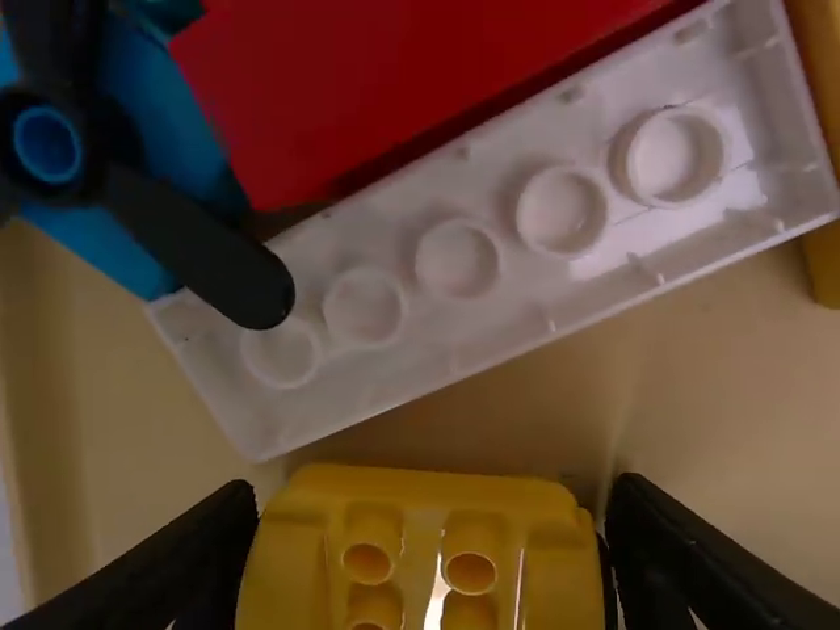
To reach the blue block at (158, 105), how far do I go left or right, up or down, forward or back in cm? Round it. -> 4 centimeters to the left, 7 centimeters up, 0 centimeters forward
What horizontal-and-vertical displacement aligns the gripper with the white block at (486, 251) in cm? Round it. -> 1 centimeter to the right, 5 centimeters up
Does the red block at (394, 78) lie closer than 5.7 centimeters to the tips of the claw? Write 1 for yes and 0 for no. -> 0
